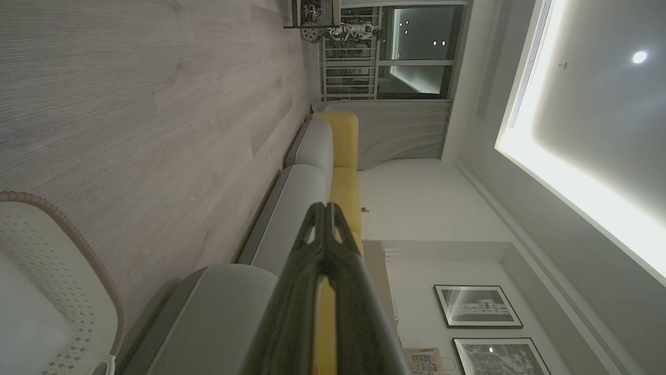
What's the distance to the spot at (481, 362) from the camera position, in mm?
The spot at (481, 362) sits about 1815 mm away.
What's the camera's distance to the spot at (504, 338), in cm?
Roughly 197.0 cm.
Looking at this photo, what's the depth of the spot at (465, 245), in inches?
About 100.8 in from the camera.
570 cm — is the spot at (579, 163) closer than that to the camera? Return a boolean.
True
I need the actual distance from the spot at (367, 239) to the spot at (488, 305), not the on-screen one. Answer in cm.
Just about 121.9 cm.
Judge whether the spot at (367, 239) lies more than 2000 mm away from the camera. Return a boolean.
True
